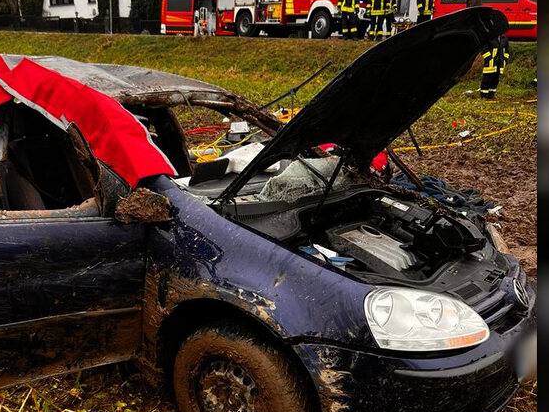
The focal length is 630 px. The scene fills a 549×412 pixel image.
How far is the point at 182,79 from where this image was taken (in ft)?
12.7

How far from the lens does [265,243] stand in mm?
2467

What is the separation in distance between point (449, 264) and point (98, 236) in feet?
5.25

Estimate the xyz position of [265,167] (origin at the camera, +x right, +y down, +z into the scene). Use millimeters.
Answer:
(-44, -174, 2861)

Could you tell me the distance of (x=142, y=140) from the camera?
2.73 metres

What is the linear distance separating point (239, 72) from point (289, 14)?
13.2ft

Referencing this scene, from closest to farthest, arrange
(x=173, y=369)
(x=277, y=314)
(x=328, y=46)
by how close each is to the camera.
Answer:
(x=277, y=314), (x=173, y=369), (x=328, y=46)

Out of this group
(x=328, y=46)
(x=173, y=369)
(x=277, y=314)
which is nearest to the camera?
(x=277, y=314)

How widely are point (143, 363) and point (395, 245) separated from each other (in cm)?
134

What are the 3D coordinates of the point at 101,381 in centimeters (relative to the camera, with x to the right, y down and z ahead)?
(-85, 87, 300)

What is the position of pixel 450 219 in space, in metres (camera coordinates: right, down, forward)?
(0.91, 0.07, 3.36)

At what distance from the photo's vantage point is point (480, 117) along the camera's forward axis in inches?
400

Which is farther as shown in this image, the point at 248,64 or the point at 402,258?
the point at 248,64

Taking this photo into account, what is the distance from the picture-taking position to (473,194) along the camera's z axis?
545cm

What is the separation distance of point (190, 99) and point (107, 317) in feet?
4.89

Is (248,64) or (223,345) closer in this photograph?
(223,345)

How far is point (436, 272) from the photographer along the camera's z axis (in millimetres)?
2853

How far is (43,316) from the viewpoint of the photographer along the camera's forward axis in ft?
8.07

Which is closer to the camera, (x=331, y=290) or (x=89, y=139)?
(x=331, y=290)

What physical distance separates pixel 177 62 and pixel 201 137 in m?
10.9

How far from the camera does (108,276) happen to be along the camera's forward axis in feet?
8.43

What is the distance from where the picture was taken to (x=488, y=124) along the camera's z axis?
31.5ft

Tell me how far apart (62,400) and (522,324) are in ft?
6.70
